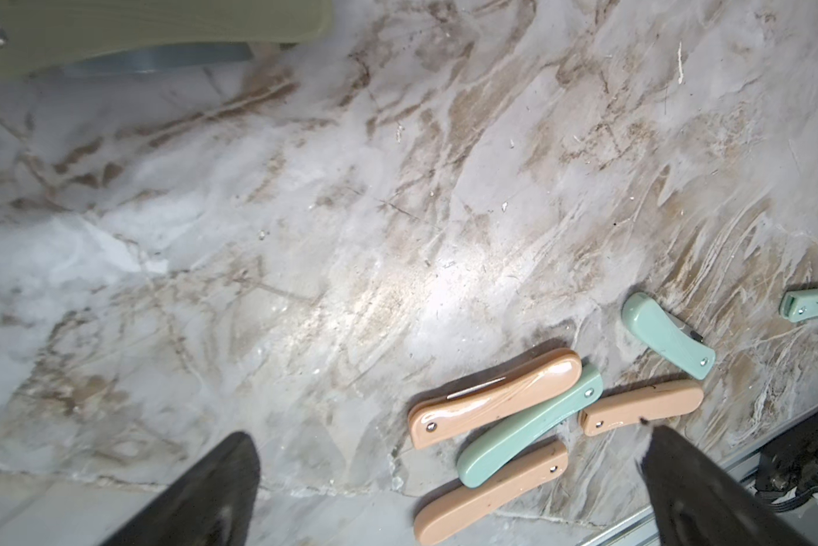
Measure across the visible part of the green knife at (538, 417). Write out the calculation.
Actual span ≈ 9.4 cm
Opposite edges: (459, 476), (599, 373)
Apparent span = √((599 - 459)² + (476 - 373)²) = 174 px
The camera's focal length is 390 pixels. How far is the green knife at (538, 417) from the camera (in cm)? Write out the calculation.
Distance from the camera = focal length × actual span / apparent span = 390 × 9.4 / 174 = 21.1 cm
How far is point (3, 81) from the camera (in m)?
0.114
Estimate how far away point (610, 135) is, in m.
0.190
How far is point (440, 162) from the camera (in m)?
0.165
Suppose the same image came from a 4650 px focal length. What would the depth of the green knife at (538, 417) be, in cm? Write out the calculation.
Distance from the camera = focal length × actual span / apparent span = 4650 × 9.4 / 174 = 251.2 cm
